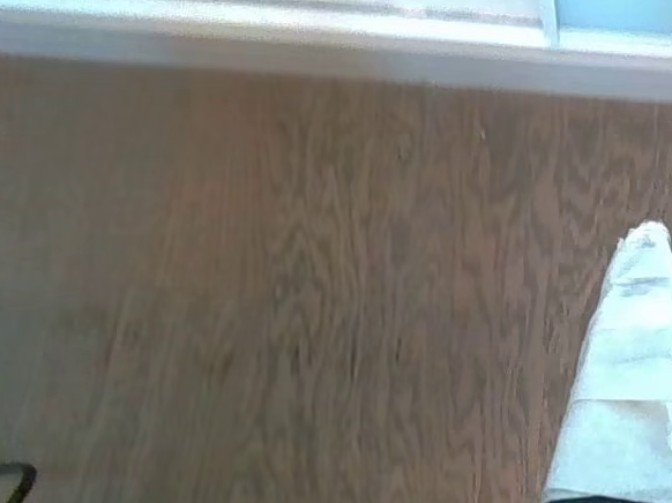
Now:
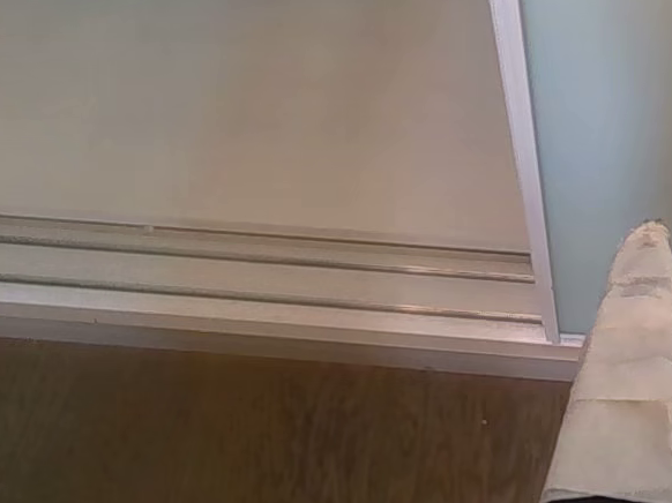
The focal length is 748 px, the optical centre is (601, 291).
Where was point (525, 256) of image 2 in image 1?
out of view
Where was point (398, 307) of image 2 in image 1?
[389, 8]
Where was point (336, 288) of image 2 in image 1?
out of view
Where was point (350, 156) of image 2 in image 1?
out of view
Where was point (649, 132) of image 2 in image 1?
out of view
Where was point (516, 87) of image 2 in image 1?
out of view
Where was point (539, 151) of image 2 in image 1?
out of view
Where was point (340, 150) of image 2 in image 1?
out of view
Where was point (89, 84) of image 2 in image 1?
out of view
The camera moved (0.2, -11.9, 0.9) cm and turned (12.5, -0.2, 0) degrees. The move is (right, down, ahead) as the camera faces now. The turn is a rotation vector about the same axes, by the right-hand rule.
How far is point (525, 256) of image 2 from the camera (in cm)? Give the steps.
Same point in image 1: out of view, so can't triangulate
Depth by eye ≈ 73.0 cm
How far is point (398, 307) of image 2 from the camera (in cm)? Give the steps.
Same point in image 1: (389, 8)
Lens distortion: small
With the camera's turn undone = (389, 8) rotated by (-12.5, 0.2, 0) degrees = (403, 183)
Shift in y = 183 - 307 = -124 px
Pixels from centre = 183 - 291 = -108 px
Depth = (focal length · move down - pixels from centre · move ahead) / shift = (748 · (-11.9) - (-108) · 0.9) / (-124) = (-8901.2 - (-97.2)) / (-124) = -8804 / (-124) = 71.0 cm
